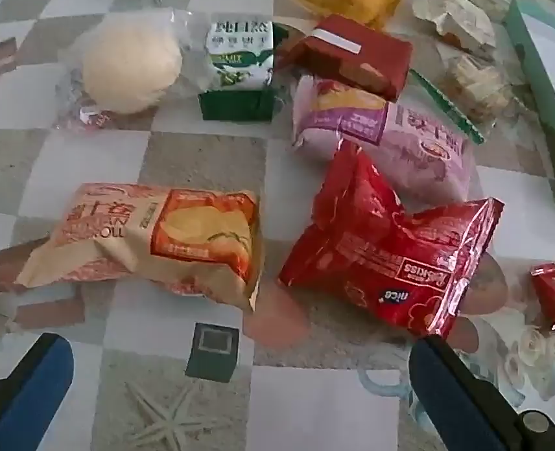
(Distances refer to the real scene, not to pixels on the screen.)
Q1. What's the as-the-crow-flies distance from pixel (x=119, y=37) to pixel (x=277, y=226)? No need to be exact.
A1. Roughly 5 inches.

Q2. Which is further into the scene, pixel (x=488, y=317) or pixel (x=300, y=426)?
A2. That's pixel (x=488, y=317).

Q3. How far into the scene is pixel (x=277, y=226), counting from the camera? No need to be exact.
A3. Approximately 8 inches.

